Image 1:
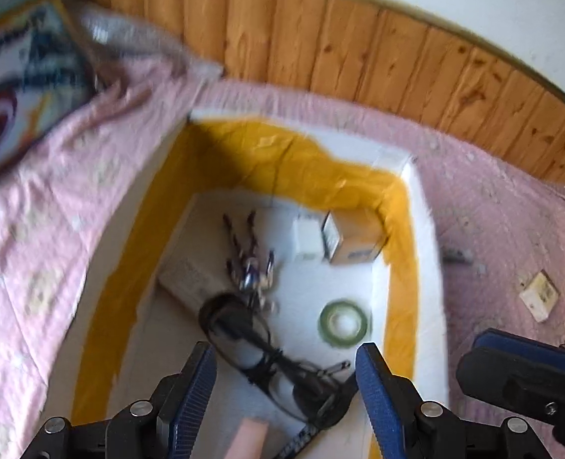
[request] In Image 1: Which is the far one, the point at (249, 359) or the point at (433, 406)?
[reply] point at (249, 359)
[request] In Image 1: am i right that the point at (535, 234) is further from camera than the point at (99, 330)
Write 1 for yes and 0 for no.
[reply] 1
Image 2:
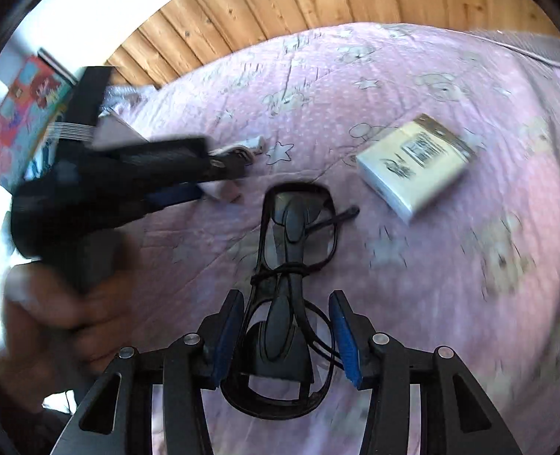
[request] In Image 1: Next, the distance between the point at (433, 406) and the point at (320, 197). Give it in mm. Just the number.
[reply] 289
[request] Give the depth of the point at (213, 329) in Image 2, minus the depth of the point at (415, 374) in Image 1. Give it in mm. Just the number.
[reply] -101
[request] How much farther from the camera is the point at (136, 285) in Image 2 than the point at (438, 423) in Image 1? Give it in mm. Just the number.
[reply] 152
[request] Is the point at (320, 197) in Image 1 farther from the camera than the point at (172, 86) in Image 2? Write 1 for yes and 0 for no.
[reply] 0
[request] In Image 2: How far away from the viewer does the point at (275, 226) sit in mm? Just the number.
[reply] 131
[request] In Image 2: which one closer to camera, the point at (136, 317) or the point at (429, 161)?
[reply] point at (429, 161)
